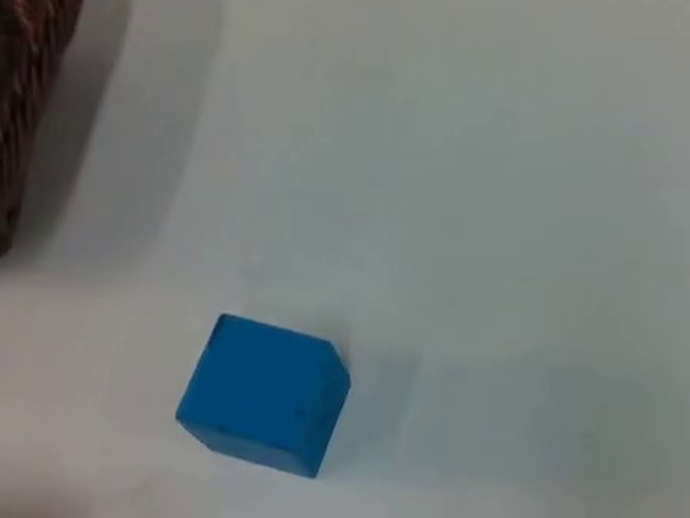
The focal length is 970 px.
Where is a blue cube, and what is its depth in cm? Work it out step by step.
Pixel: (268, 386)
Endpoints: (196, 368), (337, 420)
Size in pixels = √((337 − 196)² + (420 − 368)²) = 150 px
Physical size ≈ 6.4 cm
Depth = focal length × physical size / size in pixels = 970 × 6.4 / 150 = 41.4 cm
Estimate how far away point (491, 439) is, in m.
0.431
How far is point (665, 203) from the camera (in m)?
0.470
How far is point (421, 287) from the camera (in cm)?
45.8
